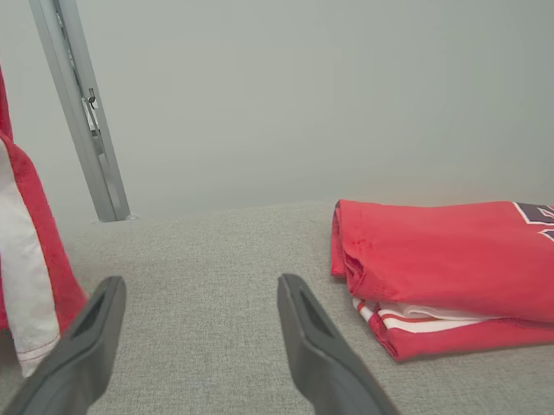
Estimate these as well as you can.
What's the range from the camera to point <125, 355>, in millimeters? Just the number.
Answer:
223
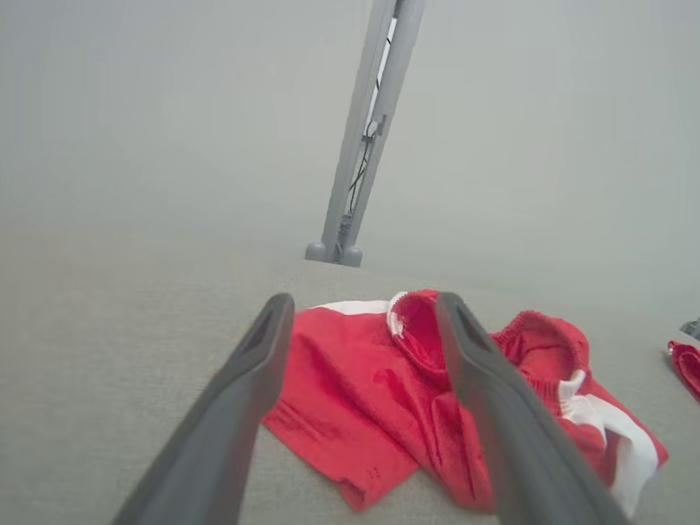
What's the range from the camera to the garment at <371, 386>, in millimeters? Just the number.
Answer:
229
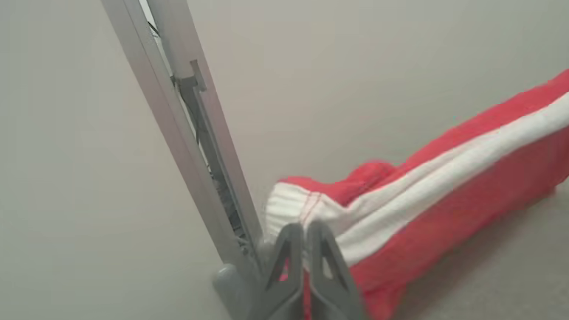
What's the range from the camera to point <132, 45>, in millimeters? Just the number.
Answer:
373
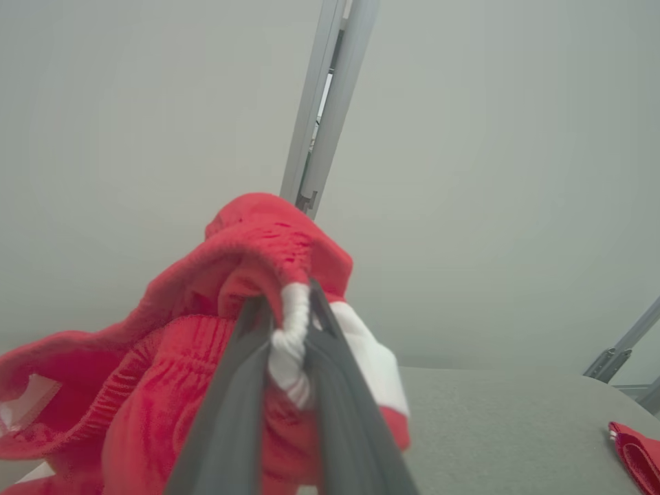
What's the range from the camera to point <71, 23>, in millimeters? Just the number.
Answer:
388
